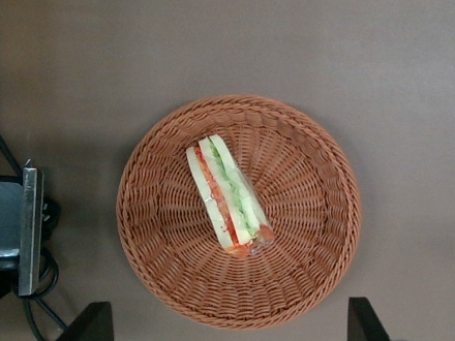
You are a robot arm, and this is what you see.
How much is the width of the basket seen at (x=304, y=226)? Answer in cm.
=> It's about 29.1 cm across.
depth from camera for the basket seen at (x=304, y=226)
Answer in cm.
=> 53.0 cm, roughly.
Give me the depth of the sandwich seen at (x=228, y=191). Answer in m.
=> Around 0.436 m.
